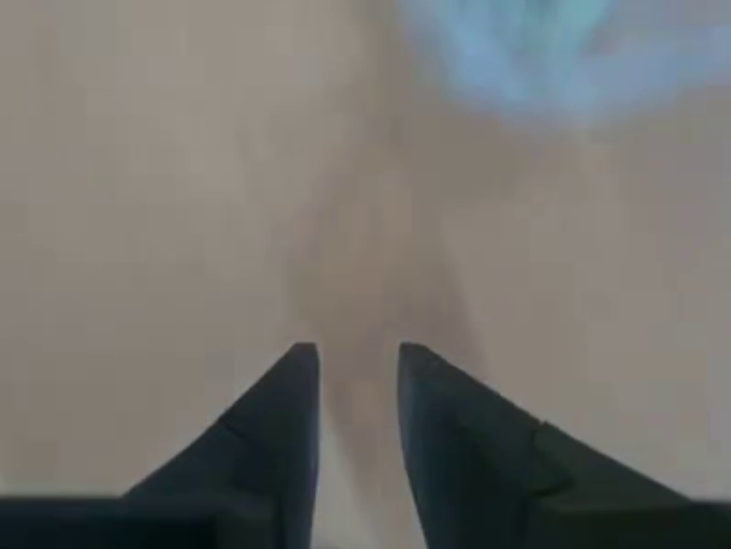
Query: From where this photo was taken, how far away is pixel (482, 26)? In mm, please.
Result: 172 millimeters
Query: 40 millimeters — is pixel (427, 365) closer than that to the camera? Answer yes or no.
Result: no
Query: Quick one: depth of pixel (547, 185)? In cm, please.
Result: 19 centimeters
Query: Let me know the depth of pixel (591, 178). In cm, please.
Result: 19 centimeters
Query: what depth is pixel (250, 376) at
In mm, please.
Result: 168 millimeters
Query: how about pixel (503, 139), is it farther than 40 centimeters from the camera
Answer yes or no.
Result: no
